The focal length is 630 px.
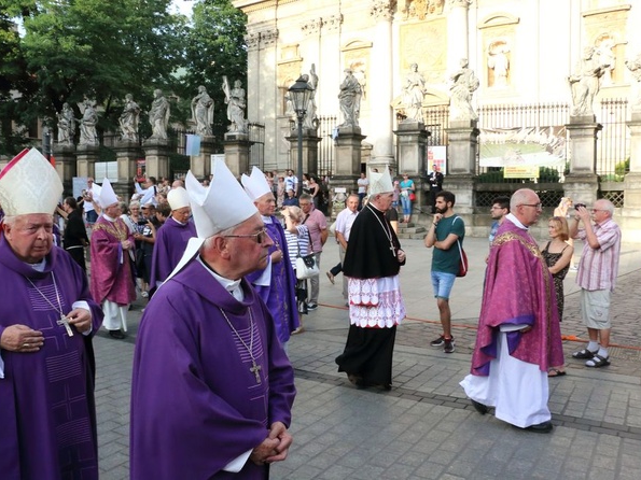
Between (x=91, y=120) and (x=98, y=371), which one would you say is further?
(x=91, y=120)

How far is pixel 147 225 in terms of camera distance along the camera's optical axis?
11889 millimetres

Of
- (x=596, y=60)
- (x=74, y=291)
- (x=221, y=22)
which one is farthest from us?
(x=221, y=22)

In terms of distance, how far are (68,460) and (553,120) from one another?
25618 millimetres

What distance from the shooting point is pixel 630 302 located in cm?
1076

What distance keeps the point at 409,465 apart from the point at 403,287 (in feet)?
25.9

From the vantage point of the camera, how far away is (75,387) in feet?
11.7

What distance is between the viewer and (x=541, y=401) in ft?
17.9

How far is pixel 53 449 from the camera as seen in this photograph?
3.35 meters

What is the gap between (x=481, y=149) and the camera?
74.5 feet

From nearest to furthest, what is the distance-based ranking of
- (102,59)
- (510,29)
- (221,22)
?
(510,29) < (102,59) < (221,22)

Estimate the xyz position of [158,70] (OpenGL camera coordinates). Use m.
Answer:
(-9.92, 10.41, -38.72)

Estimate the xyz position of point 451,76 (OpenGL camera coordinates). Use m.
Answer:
(4.50, 5.59, -21.83)

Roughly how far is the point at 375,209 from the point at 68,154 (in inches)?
1233

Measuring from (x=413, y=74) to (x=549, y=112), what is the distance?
23.3ft

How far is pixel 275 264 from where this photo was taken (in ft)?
22.0

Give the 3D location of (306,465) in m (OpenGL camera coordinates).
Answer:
(-0.11, -1.69, -4.74)

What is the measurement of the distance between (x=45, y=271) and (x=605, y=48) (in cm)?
2754

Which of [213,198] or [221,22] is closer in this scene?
[213,198]

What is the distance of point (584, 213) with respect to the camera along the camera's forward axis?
23.0ft

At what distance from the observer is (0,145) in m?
42.4

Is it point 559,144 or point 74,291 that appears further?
point 559,144

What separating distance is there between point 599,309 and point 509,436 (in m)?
2.76
